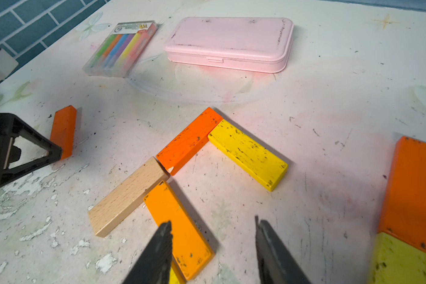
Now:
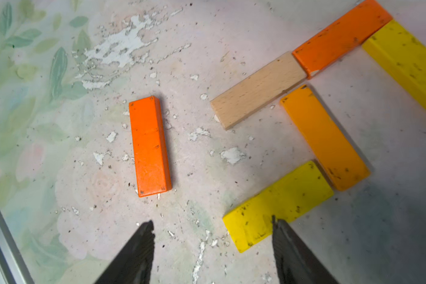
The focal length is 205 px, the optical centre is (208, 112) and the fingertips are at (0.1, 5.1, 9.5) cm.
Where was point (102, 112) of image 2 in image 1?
[0, 243]
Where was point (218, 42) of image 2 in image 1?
[110, 158]
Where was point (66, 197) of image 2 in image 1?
out of view
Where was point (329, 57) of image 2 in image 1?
[181, 155]
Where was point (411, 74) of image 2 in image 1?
[236, 157]
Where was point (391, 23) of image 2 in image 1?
[221, 122]
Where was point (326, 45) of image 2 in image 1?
[178, 146]
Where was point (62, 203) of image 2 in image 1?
out of view
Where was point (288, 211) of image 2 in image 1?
out of view
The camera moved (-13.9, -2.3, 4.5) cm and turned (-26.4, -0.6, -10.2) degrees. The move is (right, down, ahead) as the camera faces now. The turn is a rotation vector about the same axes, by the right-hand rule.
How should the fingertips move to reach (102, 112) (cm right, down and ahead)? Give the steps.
Match in image 1: (0, 243)
Lens distortion: small
Without the rotation = (0, 243) rotated by (26.4, 0.6, 10.2) degrees = (19, 102)
Parallax in x = 19 - 102 = -83 px
Pixels from centre = 19 - 208 = -189 px
Depth = (focal length · move right - pixels from centre · move ahead) / parallax = (205 · (-13.9) - (-189) · 4.5) / (-83) = (-2849.5 - (-850.5)) / (-83) = -1999 / (-83) = 24.1 cm
Right of the camera = (x - centre x) · depth / focal length = (102 - 208) · 24.1 / 205 = -12.5 cm
Down from the camera = (y - centre y) · depth / focal length = (112 - 112) · 24.1 / 205 = 0.0 cm
From the fingertips = (right, down, depth) - fingertips = (-12.5, 0.0, 24.1) - (0.1, 5.1, 9.5) = (-12.6, -5.1, 14.6) cm
Between the fingers? no
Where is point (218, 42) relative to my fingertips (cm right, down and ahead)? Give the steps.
Match in image 1: (110, 158)
Lens distortion: small
Without the rotation = (110, 158) rotated by (26.4, 0.6, 10.2) degrees = (112, 44)
Parallax in x = 112 - 218 = -106 px
Pixels from centre = 112 - 208 = -96 px
Depth = (focal length · move right - pixels from centre · move ahead) / parallax = (205 · (-13.9) - (-96) · 4.5) / (-106) = (-2849.5 - (-432)) / (-106) = -2417.5 / (-106) = 22.8 cm
Right of the camera ≈ 1.2 cm
Down from the camera ≈ -7.3 cm
From the fingertips = (right, down, depth) - fingertips = (1.2, -7.3, 22.8) - (0.1, 5.1, 9.5) = (1.1, -12.4, 13.3) cm
Between the fingers? no
